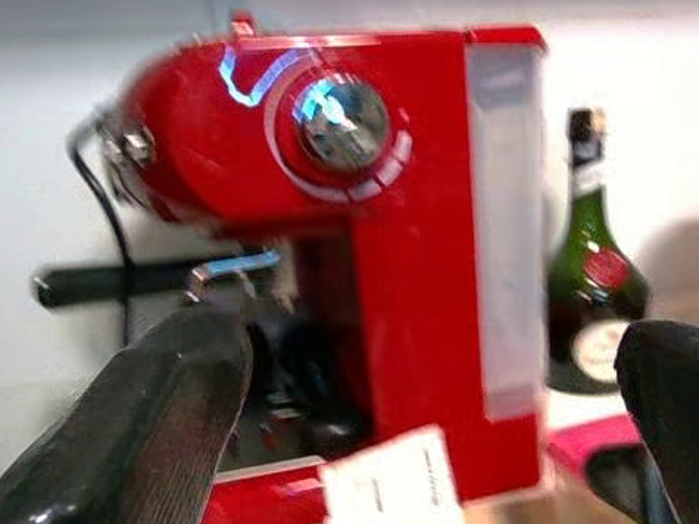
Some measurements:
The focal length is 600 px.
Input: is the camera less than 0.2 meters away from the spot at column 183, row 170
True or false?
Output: false
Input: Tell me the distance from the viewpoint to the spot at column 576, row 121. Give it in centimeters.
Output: ~50.5 centimeters
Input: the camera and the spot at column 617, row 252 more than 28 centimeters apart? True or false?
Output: true
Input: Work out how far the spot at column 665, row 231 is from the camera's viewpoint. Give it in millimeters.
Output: ~618 millimeters
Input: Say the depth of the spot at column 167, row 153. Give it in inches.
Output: ~11.8 inches
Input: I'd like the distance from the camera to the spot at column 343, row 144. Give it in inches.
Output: ~12.2 inches
